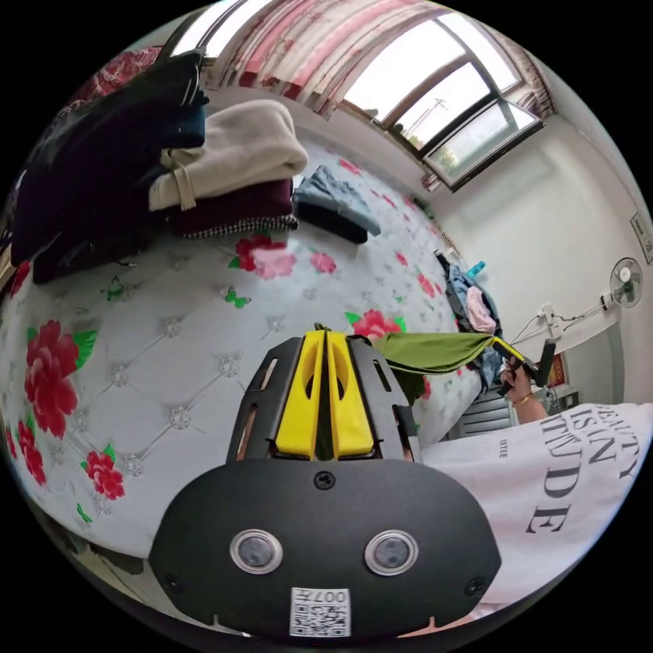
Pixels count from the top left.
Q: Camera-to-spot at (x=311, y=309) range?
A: 42.6 centimeters, roughly.
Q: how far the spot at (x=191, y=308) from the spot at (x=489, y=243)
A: 233.6 centimeters
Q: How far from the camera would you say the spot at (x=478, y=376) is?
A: 84.6 centimeters.
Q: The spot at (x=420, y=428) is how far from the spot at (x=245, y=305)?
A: roughly 53.5 centimeters
